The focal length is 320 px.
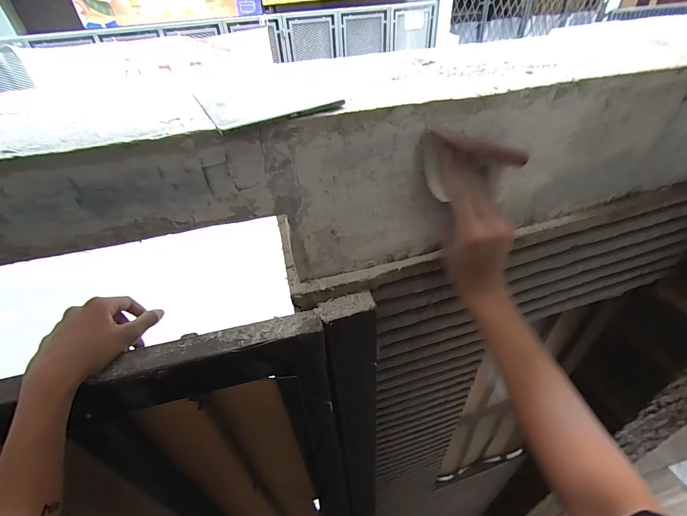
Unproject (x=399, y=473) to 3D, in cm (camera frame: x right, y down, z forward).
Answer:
(13.6, 51.8, 78.0)

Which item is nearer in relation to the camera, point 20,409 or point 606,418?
point 20,409

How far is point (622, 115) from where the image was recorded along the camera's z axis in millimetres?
336

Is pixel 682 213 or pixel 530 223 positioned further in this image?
pixel 682 213

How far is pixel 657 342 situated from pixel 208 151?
838 millimetres

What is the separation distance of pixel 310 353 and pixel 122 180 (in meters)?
0.228

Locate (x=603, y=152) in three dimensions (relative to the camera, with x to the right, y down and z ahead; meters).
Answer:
(0.290, -0.118, 0.362)

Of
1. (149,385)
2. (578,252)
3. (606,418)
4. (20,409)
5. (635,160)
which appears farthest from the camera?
(606,418)

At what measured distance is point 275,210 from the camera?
0.285 m

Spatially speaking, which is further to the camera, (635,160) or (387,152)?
(635,160)

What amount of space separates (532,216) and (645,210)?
0.191 metres

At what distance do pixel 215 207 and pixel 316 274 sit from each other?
0.125m

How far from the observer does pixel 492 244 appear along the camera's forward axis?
296 millimetres

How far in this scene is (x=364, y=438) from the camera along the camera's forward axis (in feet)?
1.765

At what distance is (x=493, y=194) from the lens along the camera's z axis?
0.336 meters

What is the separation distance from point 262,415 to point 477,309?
372 mm

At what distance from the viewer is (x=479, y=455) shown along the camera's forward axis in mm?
1061

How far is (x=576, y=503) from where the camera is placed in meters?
0.266

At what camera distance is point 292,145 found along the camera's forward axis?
0.256 meters

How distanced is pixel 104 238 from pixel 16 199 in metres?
0.056

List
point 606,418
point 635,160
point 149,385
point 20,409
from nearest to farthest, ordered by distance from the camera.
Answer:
1. point 20,409
2. point 149,385
3. point 635,160
4. point 606,418

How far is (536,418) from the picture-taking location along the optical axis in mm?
297

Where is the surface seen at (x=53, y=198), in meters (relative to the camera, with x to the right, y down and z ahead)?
(-0.205, -0.042, 0.229)
